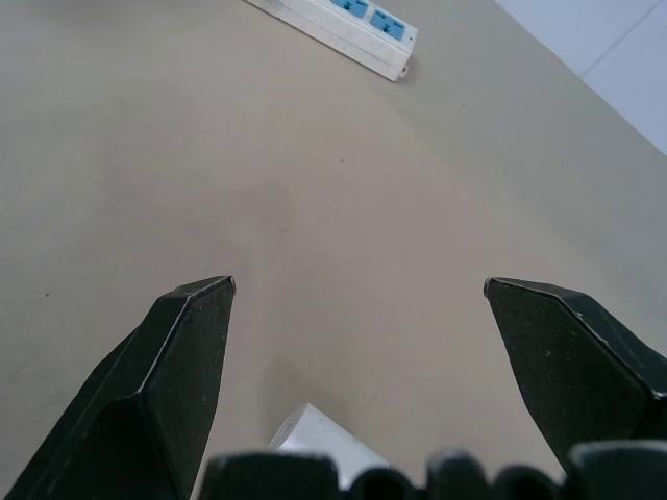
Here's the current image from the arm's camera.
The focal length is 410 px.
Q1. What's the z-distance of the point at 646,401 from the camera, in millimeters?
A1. I'd estimate 58 millimeters.

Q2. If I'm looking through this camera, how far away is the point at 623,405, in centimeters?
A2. The point at 623,405 sits about 6.0 centimeters away.

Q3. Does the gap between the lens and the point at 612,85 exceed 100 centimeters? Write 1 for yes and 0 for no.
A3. 0

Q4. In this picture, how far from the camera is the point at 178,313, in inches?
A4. Roughly 2.8 inches from the viewpoint.

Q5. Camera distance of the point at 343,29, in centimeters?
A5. Somewhere near 37.5 centimeters.

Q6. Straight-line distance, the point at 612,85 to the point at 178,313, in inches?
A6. Best guess: 29.1 inches.

